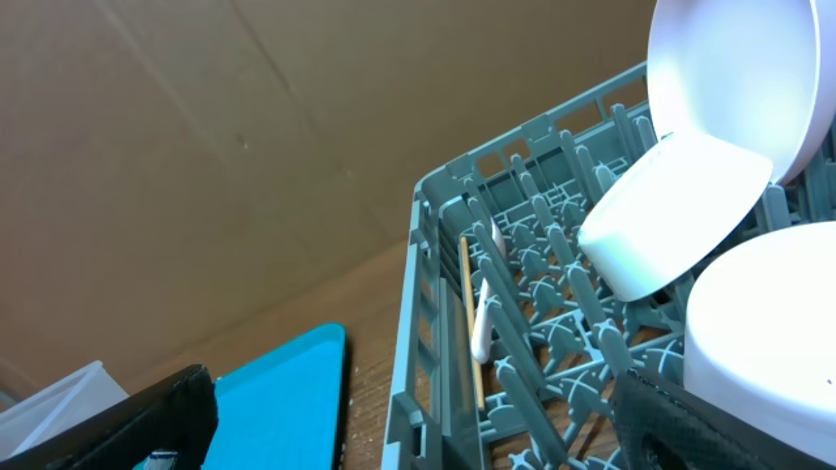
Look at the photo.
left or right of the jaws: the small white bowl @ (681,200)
Right
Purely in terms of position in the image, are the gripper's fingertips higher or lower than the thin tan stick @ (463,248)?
Lower
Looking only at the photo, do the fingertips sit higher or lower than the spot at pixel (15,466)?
Higher
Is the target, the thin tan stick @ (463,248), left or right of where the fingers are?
Right
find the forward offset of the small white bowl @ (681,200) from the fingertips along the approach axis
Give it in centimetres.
15.3 centimeters
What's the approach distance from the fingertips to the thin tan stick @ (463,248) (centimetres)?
34.5 centimeters
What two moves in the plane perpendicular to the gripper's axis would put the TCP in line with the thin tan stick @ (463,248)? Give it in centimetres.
Right by 5.1 centimeters; down by 13.7 centimeters
